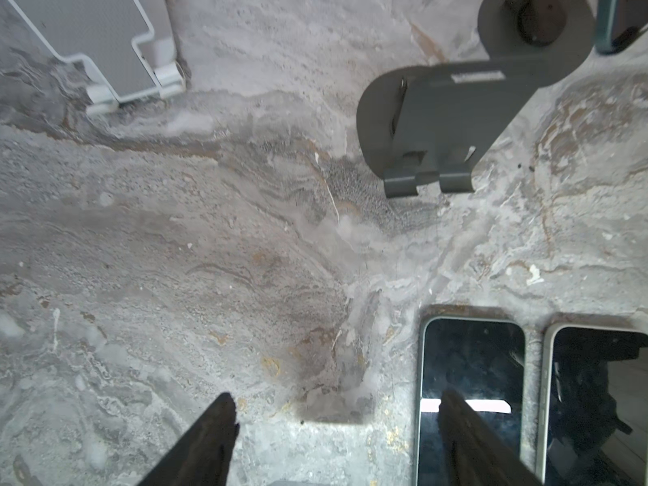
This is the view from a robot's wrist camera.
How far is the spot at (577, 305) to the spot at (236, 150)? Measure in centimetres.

27.3 centimetres.

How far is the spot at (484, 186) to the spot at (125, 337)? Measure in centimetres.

28.4 centimetres.

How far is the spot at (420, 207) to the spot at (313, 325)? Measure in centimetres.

11.3 centimetres.

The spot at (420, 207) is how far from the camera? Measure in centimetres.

19.9 centimetres.

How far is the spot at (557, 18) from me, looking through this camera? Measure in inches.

7.8 inches.

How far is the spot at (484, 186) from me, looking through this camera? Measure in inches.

7.8 inches.

